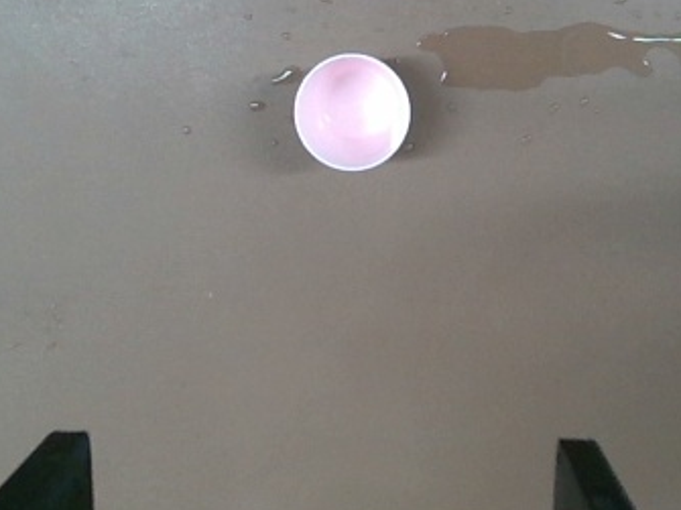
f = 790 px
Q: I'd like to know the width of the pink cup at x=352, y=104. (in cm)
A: 8.3cm
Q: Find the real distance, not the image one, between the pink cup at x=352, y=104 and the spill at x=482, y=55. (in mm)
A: 105mm
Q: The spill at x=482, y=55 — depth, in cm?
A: 59.3cm
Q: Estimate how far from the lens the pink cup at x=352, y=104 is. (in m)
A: 0.598m
